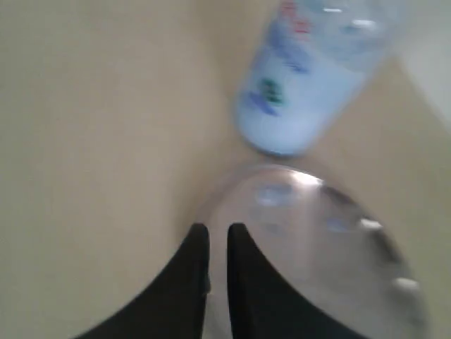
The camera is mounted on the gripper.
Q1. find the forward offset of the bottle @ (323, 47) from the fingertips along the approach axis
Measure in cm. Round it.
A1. Approximately 15 cm.

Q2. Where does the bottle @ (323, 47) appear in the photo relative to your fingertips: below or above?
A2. Above.

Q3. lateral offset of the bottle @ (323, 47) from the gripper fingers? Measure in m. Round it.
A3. Right by 0.07 m.

